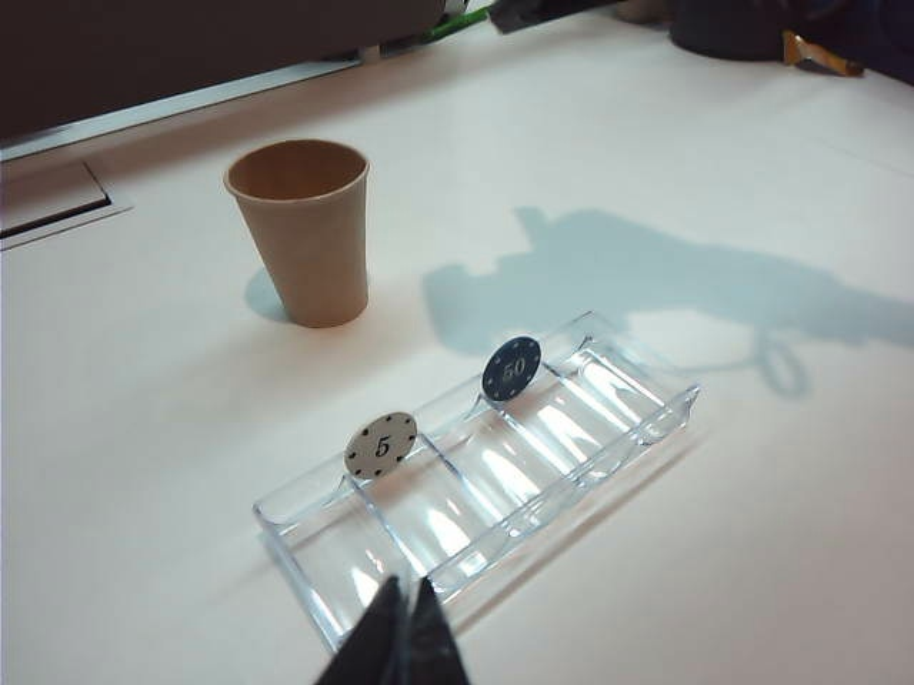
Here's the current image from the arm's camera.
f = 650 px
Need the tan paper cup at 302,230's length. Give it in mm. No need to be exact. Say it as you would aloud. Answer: One hundred eight millimetres
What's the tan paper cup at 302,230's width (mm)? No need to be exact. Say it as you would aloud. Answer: Sixty-one millimetres
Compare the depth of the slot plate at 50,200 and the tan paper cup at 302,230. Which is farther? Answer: The slot plate
